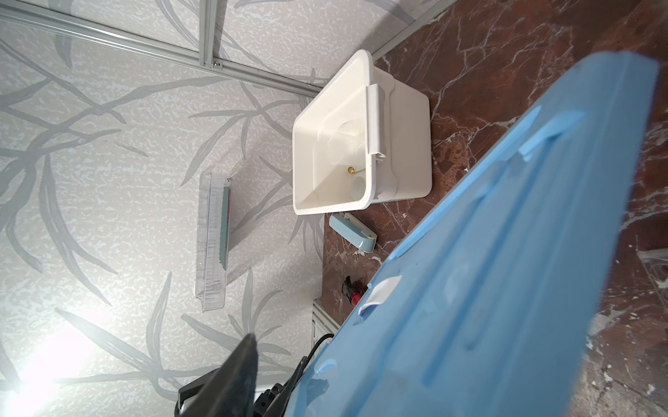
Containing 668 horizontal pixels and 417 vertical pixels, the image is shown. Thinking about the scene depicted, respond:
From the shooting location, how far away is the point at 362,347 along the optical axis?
0.364ft

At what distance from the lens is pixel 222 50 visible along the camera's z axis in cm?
64.9

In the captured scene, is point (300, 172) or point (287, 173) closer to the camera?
point (300, 172)

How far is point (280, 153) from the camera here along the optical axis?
0.824 meters

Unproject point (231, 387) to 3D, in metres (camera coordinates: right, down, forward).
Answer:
(-0.029, 0.051, 0.073)

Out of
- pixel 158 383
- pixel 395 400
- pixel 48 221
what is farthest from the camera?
pixel 158 383

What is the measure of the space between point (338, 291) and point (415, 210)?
0.390 m

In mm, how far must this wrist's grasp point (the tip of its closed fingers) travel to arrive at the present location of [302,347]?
937

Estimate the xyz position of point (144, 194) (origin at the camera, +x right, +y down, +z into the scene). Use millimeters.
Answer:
(-502, -41, 653)

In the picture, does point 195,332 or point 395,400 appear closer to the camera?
point 395,400

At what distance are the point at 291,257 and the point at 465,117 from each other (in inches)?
26.39

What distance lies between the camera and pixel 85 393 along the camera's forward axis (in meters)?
0.620

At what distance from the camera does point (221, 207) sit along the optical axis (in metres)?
0.734

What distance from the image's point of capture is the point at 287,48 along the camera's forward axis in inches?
24.99

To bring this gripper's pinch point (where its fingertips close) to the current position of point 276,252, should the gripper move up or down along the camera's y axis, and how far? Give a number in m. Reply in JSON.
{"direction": "down", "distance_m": 0.090}

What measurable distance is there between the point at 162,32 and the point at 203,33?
140mm

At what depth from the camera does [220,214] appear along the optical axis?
732 millimetres

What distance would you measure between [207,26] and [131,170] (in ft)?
1.314

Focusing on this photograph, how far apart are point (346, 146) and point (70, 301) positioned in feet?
2.670

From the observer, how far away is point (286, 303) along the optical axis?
2.855 ft

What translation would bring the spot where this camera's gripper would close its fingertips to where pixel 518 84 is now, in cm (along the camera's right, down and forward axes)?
(27.3, -21.6, 23.5)

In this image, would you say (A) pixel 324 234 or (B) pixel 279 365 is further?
(A) pixel 324 234

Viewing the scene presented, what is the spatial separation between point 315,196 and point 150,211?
46.7 centimetres

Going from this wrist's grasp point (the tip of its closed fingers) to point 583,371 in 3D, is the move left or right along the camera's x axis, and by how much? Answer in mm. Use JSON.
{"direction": "right", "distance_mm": 302}

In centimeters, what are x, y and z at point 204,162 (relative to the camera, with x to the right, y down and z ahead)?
(-36.8, -13.5, 71.7)

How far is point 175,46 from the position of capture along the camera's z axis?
0.637m

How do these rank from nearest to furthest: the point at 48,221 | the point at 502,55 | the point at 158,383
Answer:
the point at 502,55 < the point at 48,221 < the point at 158,383
